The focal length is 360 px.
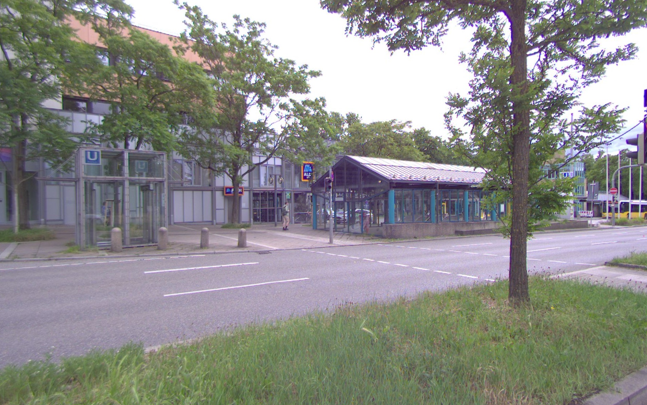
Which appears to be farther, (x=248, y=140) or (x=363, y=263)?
(x=248, y=140)

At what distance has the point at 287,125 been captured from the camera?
23.2m

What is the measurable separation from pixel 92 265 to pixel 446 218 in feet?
60.5

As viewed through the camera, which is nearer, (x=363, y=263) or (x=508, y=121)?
(x=508, y=121)

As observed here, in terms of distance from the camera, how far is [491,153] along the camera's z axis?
4.53 meters

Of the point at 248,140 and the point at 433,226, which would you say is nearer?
the point at 433,226

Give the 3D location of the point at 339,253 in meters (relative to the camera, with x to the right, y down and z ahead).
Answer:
(0.54, 1.63, 11.85)

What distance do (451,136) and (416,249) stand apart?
8705mm

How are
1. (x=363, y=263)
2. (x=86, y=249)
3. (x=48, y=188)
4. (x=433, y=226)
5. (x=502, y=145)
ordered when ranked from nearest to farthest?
(x=502, y=145), (x=363, y=263), (x=86, y=249), (x=433, y=226), (x=48, y=188)

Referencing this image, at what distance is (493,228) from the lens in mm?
4543

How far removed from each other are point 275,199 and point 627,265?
2213cm

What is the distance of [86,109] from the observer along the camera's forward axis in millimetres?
26727

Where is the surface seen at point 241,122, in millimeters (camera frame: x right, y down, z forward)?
(-5468, -5151, 23806)

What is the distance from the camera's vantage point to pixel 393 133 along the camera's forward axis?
36.1 m

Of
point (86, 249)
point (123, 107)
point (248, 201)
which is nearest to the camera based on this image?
point (86, 249)

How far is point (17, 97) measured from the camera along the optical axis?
14.6 meters

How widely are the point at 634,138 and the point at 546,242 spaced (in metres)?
9.53

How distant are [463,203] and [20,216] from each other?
25409 mm

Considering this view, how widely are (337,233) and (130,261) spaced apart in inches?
453

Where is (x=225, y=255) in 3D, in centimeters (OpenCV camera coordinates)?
(-321, 167, 1164)

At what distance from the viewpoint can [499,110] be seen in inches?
167

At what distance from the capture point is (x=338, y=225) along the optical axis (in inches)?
1015

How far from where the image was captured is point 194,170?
94.5 feet
